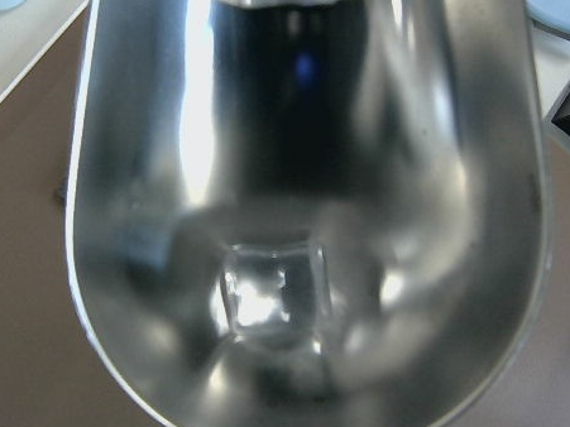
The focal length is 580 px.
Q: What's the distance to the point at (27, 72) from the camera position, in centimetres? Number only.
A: 40.8
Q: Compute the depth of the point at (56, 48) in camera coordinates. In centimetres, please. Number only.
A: 41.4
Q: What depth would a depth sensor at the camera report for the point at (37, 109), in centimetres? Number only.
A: 41.1
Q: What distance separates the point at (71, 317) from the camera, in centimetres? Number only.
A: 40.5
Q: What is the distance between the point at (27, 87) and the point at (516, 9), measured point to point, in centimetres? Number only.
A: 34.0
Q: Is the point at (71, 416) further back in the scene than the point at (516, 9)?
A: Yes
